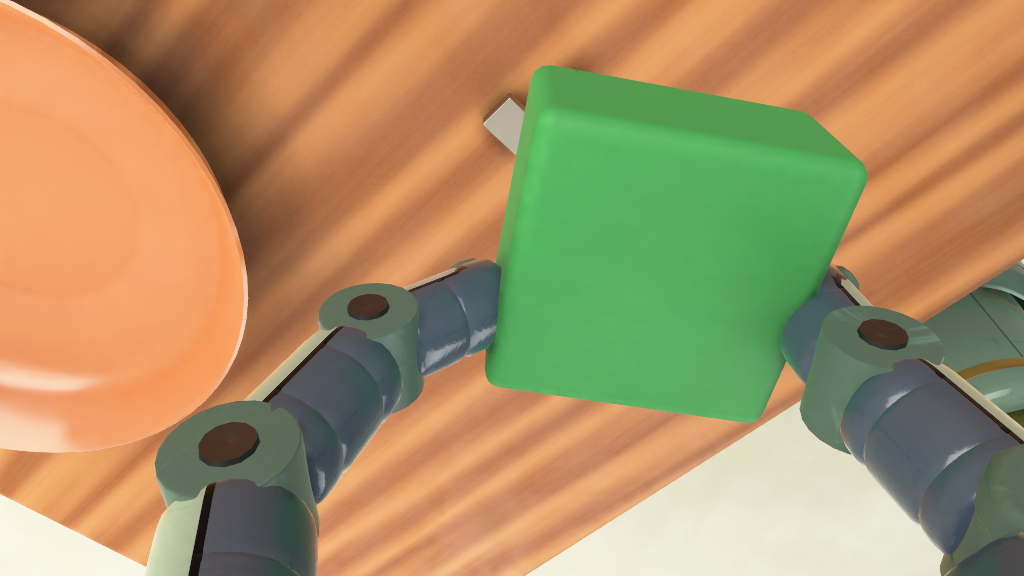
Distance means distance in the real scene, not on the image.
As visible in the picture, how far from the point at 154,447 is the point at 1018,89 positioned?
1.821 ft

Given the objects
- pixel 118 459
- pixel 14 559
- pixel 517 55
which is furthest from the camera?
pixel 14 559

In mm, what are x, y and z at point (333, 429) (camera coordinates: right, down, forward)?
(-16, 13, 68)

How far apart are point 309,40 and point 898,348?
343 millimetres

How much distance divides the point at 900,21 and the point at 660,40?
115mm

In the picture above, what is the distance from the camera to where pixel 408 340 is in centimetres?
7.8

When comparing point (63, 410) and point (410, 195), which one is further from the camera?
point (63, 410)

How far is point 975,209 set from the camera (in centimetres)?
41.5

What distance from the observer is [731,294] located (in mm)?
82

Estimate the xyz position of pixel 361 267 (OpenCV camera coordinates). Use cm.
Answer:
(-8.7, -1.2, 43.1)

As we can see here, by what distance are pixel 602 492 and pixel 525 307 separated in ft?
1.565

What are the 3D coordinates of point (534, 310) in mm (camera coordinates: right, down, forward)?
(3, 3, 83)

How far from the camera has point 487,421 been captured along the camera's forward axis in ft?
1.627

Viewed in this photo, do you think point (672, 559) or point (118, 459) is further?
point (672, 559)

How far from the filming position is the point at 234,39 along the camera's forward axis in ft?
1.185

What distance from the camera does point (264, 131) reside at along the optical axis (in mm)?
386

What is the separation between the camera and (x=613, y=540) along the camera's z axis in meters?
1.805

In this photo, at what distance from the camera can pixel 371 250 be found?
0.425 meters

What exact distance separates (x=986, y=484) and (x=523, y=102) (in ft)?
1.118

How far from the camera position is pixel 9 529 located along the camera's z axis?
5.776 ft

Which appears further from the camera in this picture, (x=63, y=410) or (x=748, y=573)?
(x=748, y=573)

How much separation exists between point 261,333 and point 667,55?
28.4cm

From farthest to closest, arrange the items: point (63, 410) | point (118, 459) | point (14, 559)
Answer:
point (14, 559) → point (118, 459) → point (63, 410)
